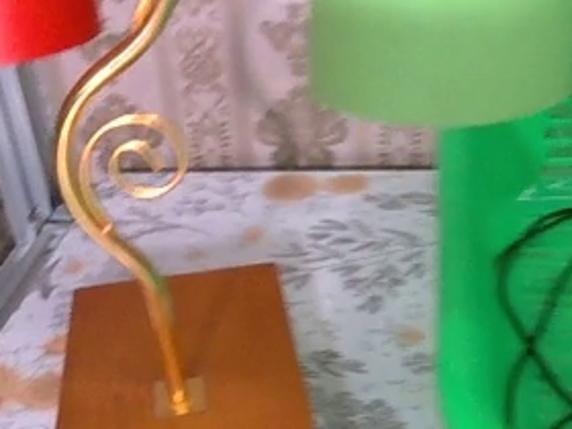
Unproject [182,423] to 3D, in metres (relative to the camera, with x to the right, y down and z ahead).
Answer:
(-0.047, 0.096, 0.354)

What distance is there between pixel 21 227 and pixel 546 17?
1.618ft

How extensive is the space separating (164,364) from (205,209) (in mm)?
217

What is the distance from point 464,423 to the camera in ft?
0.790

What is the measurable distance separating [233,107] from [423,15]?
1.276 ft

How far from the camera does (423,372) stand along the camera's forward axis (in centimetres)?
40.2

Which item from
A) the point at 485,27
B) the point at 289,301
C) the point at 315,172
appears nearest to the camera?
the point at 485,27

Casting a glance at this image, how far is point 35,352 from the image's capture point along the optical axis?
0.433 m

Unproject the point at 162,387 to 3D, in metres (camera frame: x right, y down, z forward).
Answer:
(-0.060, 0.083, 0.375)

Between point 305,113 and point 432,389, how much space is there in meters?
0.267

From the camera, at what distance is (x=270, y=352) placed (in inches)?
15.55

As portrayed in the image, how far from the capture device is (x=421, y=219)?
53.0 centimetres

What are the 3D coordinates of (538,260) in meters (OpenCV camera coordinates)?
(0.140, 0.027, 0.470)

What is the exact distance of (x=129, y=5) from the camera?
574 millimetres

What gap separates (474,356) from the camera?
26.6 centimetres

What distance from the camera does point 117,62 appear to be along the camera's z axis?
11.15 inches

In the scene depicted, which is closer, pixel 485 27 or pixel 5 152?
pixel 485 27

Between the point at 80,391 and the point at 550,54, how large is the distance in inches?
10.15

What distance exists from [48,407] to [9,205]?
0.270 meters

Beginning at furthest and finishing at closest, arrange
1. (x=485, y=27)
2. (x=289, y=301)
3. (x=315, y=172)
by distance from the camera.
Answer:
(x=315, y=172) > (x=289, y=301) > (x=485, y=27)

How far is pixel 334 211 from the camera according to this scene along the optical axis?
1.792 ft
